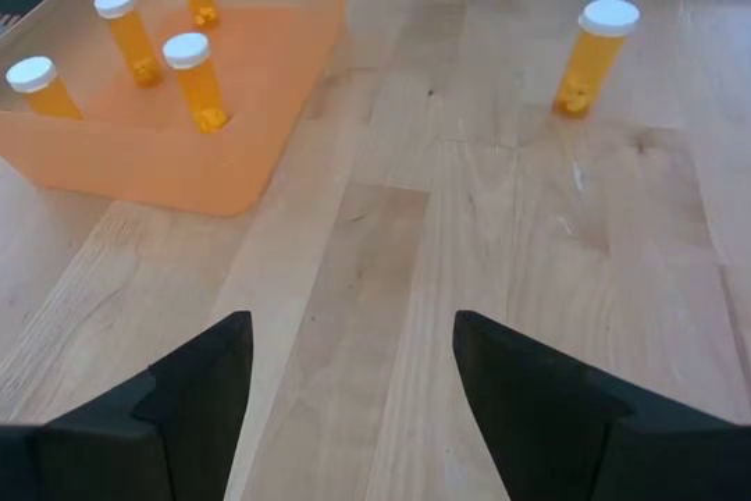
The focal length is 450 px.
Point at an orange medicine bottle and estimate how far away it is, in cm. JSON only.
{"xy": [572, 102], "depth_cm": 27.5}
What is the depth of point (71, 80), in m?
0.328
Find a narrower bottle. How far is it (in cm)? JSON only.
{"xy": [31, 75], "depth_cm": 25.5}
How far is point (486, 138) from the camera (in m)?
0.278
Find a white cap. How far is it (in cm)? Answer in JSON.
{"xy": [619, 20], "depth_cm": 23.4}
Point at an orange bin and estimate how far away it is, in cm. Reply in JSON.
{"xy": [131, 153], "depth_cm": 22.8}
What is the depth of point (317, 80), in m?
0.328
